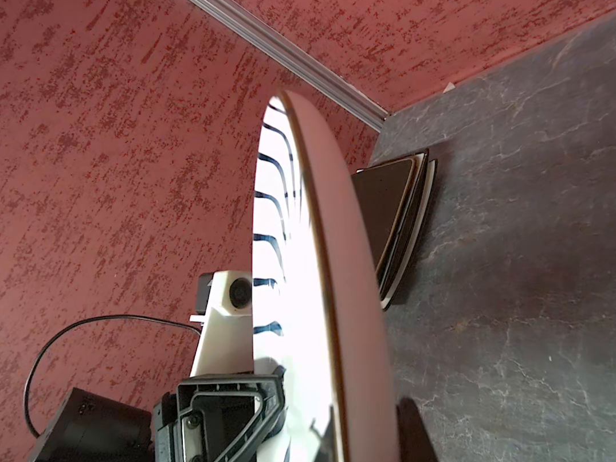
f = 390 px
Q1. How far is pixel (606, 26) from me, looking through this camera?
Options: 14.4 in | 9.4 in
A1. 14.4 in

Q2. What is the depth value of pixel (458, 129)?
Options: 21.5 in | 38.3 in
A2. 21.5 in

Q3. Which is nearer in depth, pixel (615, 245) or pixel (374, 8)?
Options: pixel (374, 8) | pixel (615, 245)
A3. pixel (615, 245)

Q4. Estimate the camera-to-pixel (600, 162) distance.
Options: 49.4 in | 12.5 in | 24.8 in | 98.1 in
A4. 12.5 in

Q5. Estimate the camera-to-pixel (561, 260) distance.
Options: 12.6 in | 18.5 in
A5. 12.6 in

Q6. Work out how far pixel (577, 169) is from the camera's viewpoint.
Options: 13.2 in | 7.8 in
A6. 13.2 in

